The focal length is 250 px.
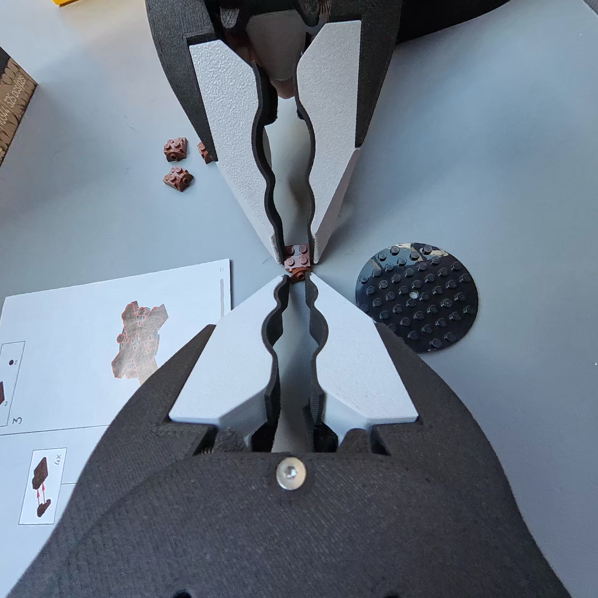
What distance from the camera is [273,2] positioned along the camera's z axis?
0.312ft

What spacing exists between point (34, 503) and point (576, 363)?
298 millimetres

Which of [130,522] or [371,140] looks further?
[371,140]

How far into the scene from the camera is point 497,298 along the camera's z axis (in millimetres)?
135

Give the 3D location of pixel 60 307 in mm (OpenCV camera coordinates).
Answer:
(-171, 6, 180)

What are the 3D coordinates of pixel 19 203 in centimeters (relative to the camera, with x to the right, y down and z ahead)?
(-24.5, -8.3, 21.9)

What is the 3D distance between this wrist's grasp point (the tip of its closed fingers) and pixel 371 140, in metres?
0.114

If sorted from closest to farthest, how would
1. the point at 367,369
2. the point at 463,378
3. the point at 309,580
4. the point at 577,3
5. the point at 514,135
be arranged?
the point at 309,580 < the point at 367,369 < the point at 463,378 < the point at 514,135 < the point at 577,3

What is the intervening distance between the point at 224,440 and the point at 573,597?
0.157 m

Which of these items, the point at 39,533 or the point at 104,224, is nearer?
the point at 39,533

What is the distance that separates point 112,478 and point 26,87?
1.336 ft

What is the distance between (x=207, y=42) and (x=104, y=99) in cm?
22.9

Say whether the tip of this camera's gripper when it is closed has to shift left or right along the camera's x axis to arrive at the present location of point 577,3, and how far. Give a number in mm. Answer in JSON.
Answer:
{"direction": "right", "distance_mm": 202}

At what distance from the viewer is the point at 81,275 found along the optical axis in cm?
18.6

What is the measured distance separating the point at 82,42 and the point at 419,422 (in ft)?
1.535

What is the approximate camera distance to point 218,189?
0.188 m

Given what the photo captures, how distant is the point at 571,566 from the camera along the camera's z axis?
10.1 cm

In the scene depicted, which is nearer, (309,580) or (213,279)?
(309,580)

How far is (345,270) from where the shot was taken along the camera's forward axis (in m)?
0.154

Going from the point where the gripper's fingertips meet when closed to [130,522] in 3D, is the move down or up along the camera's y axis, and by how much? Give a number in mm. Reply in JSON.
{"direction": "down", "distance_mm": 54}

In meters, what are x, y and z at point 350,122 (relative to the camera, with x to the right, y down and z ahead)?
(0.022, -0.076, 0.108)

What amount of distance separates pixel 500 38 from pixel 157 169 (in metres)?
0.278

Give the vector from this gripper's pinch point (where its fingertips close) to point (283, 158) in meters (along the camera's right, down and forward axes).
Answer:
(-0.011, -0.090, 0.034)

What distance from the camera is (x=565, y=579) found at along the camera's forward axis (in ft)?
0.330

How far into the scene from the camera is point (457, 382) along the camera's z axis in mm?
127

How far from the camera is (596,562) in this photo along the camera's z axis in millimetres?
101

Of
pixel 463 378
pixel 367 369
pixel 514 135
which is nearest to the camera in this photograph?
pixel 367 369
